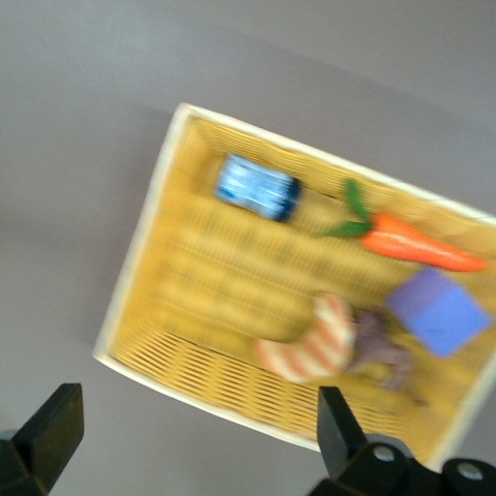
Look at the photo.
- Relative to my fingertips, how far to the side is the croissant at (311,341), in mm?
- right 102 mm
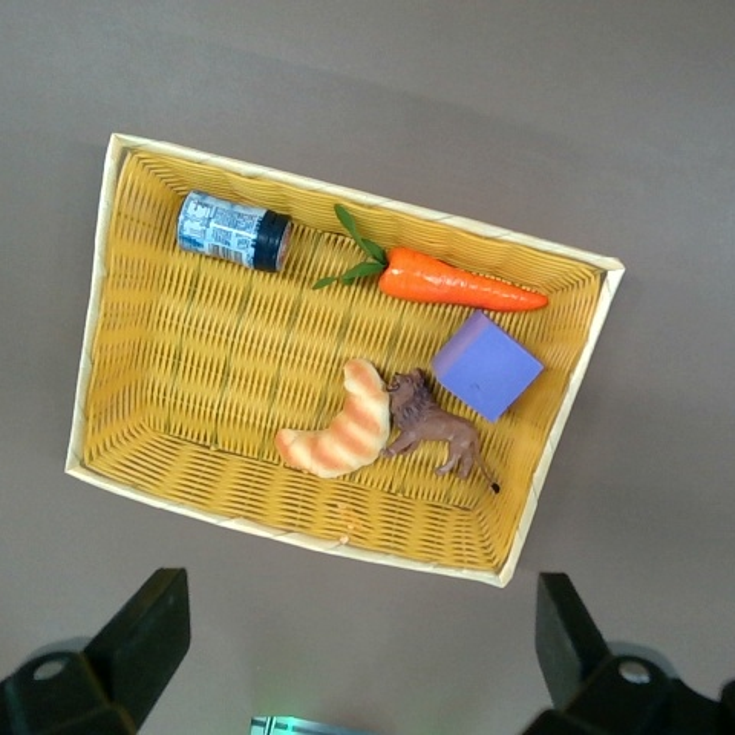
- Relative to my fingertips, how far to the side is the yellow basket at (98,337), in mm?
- left 231 mm
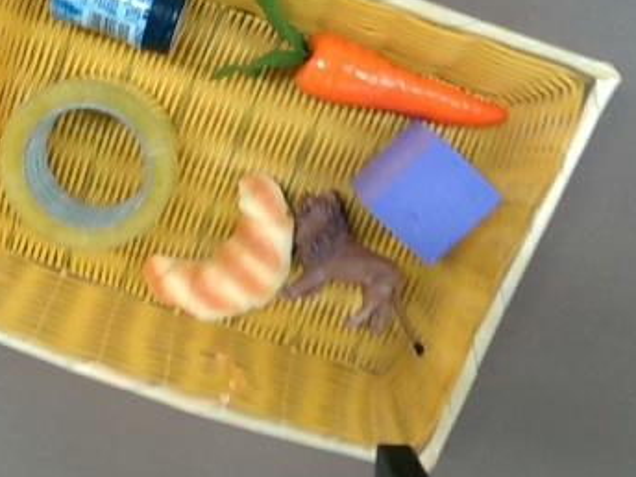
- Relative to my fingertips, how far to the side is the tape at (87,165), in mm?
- left 79 mm
